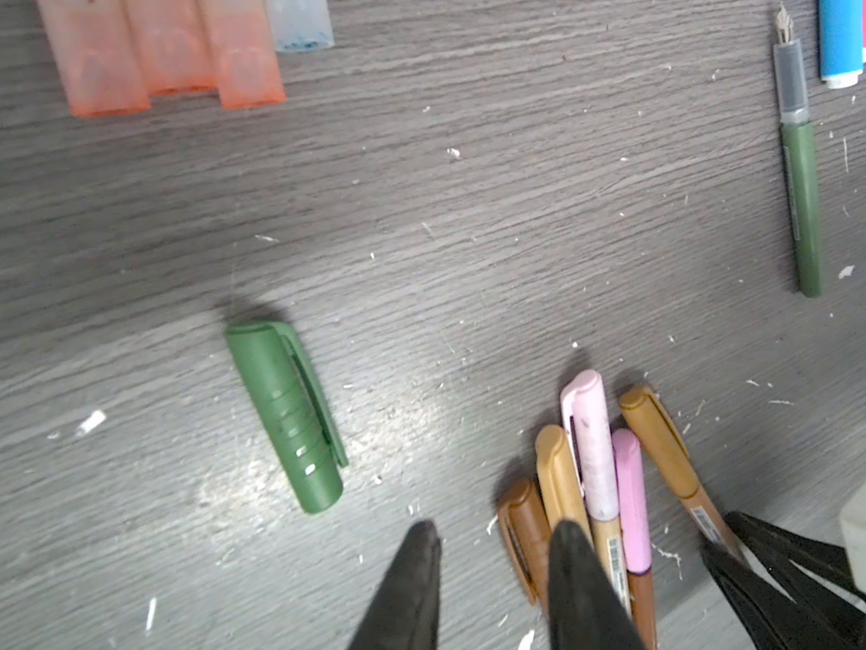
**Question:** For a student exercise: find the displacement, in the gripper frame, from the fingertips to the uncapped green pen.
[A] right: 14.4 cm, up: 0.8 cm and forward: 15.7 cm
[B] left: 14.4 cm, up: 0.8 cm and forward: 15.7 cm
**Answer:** [A]

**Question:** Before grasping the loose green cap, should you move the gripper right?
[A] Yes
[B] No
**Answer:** [B]

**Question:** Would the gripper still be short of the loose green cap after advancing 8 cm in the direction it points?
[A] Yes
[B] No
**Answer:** [B]

